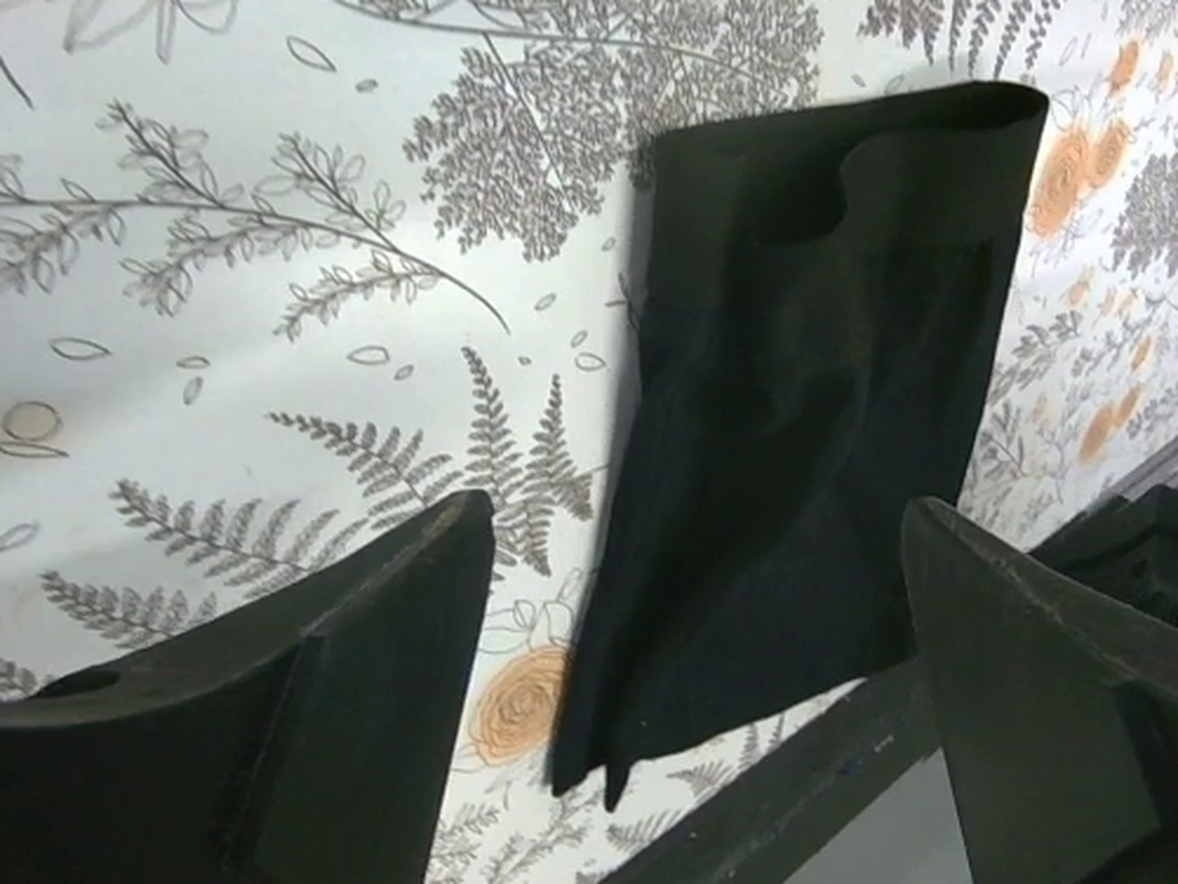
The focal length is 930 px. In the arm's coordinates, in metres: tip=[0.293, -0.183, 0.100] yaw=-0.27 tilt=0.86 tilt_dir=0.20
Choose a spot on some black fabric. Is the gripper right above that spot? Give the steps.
Black fabric: at (892, 295)
Where the gripper would land: (426, 353)
Error right in the picture ≈ 0.157 m
Error up in the picture ≈ -0.030 m (measured parallel to the ground, though from here the point appears above the landing spot)
Picture right, in the arm's axes = (cos(yaw), sin(yaw)) = (cos(-0.27), sin(-0.27)) = (0.964, -0.267)
Picture up, in the arm's axes = (-sin(yaw), cos(yaw)) = (0.267, 0.964)
Move = error right × picture right + error up × picture up = 0.157 × (0.964, -0.267) + (-0.030) × (0.267, 0.964) = (0.143, -0.071) m
Target = tip + move = (0.293, -0.183) + (0.143, -0.071) = (0.436, -0.254) m
Distance to move = √(0.143² + (-0.071)²) = 0.160 m
Lined up (within 0.02 m)? 0.160 ≥ 0.02, so no
